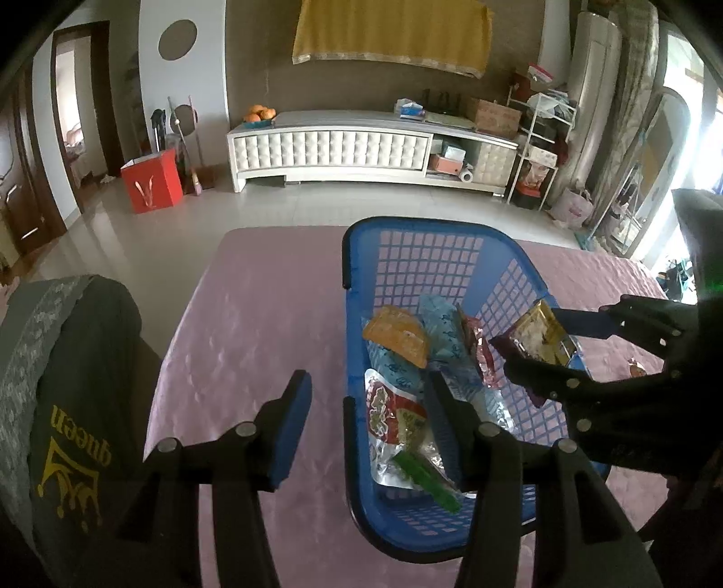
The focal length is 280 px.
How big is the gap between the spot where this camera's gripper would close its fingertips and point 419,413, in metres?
0.113

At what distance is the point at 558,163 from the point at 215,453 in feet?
6.739

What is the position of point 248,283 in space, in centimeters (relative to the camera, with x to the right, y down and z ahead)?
(-16.6, -2.8, 36.4)

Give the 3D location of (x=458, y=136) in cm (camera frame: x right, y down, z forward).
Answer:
(52.8, -95.3, 131.2)

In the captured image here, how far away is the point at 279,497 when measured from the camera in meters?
0.195

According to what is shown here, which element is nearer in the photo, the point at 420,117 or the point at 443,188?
the point at 420,117

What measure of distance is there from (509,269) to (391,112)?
171.0 centimetres

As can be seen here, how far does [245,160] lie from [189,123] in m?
0.619

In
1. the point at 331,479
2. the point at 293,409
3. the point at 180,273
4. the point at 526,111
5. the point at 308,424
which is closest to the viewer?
the point at 293,409

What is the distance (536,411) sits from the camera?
0.654 feet

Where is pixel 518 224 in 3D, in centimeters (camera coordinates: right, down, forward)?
(92.3, -47.8, 144.7)

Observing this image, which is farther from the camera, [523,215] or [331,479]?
[523,215]

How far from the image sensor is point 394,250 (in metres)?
0.279

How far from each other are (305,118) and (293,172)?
1.104ft

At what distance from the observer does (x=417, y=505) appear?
20.0 cm

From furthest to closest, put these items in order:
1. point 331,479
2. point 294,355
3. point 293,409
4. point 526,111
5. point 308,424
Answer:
1. point 526,111
2. point 294,355
3. point 308,424
4. point 331,479
5. point 293,409

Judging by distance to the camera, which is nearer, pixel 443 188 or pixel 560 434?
pixel 560 434

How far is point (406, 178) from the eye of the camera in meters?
1.511

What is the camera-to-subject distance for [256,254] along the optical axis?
0.408 meters

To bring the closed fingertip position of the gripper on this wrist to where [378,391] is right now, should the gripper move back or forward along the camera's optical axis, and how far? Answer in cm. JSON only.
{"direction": "forward", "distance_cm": 7.5}

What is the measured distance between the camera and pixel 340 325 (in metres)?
0.330

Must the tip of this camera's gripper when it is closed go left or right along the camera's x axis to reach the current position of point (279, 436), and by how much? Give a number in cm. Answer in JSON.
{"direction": "left", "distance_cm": 2.6}

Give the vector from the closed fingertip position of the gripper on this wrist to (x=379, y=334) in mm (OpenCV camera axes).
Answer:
(12, -8, 111)

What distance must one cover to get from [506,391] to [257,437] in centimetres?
25.2

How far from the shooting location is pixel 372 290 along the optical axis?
12.12 inches

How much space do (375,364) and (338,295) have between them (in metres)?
0.155

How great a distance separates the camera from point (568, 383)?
0.347ft
